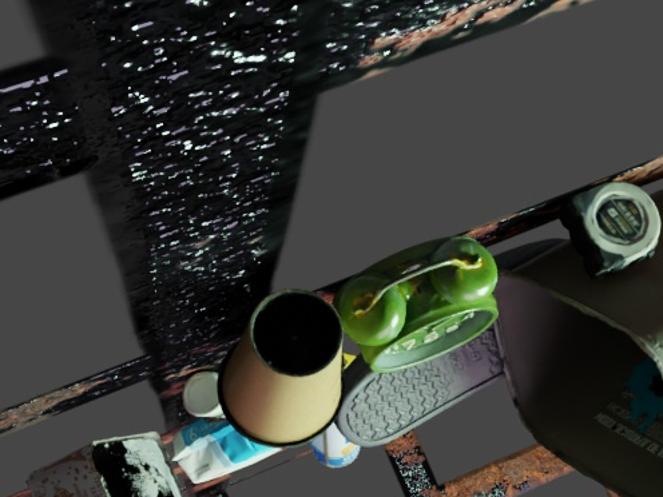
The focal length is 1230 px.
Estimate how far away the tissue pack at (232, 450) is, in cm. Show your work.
Edge pixels: (192, 483), (279, 448)
Real span across the view ≈ 9.6 cm
Apparent span = √((279 - 192)² + (483 - 448)²) = 94 px
Distance = focal length × real span / apparent span = 1230 × 9.6 / 94 = 125.6 cm
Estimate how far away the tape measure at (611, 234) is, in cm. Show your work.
Edge pixels: (573, 244), (656, 205)
Real span across the view ≈ 6.9 cm
Apparent span = √((656 - 573)² + (244 - 205)²) = 92 px
Distance = focal length × real span / apparent span = 1230 × 6.9 / 92 = 92.2 cm
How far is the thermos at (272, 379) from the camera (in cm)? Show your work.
Edge pixels: (281, 292), (281, 448)
Real span across the view ≈ 10.8 cm
Apparent span = 448 - 292 = 156 px
Distance = focal length × real span / apparent span = 1230 × 10.8 / 156 = 85.2 cm
